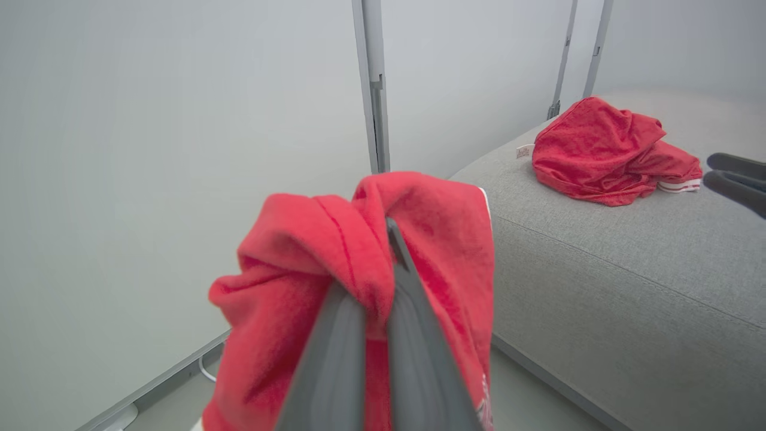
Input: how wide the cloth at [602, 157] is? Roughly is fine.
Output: 134 mm
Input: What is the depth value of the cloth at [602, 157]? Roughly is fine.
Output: 409 mm
